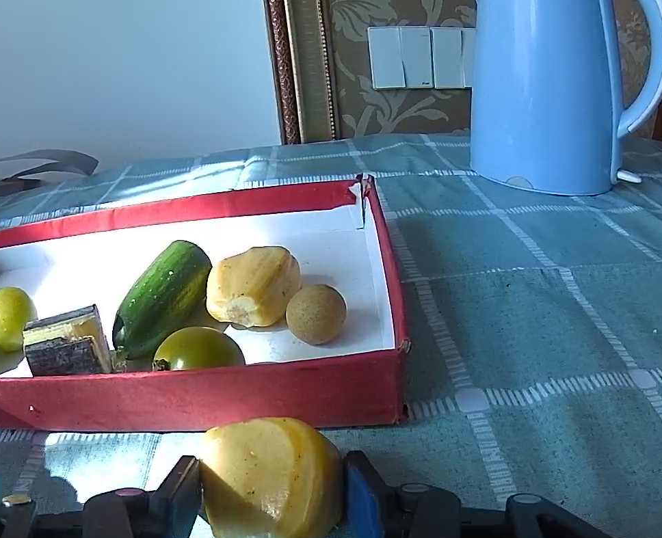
d(the surface at (75, 408), the surface at (420, 106))	25 in.
d(the surface at (136, 453), the surface at (284, 433))	3 in.
d(the surface at (586, 262), the surface at (507, 147))	7 in.
the surface at (136, 453) distance from lens	7 in.
depth of the surface at (284, 433)	5 in.
viewer distance to the surface at (507, 147)	17 in.
